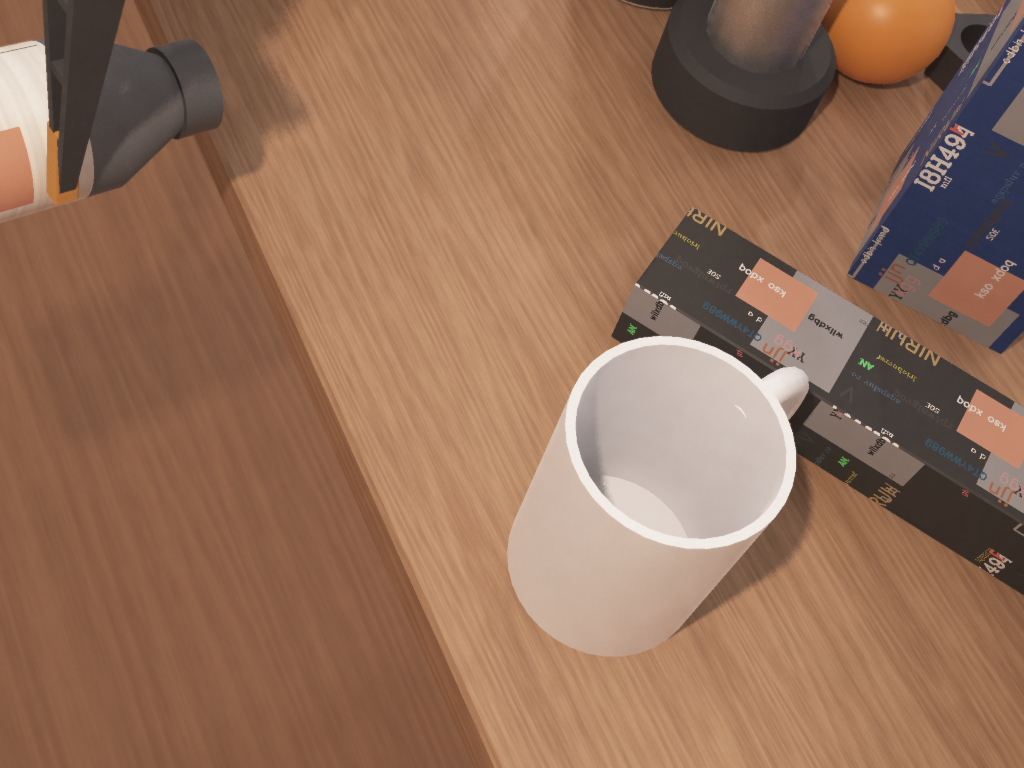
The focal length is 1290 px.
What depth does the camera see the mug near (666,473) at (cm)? 45.8
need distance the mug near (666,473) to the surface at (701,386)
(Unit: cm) 5.7
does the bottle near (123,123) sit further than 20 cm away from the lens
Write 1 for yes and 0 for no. 1
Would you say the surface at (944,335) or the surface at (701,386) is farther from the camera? surface at (944,335)
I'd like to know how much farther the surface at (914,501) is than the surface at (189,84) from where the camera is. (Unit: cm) 7.0
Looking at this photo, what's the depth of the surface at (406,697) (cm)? 116.9
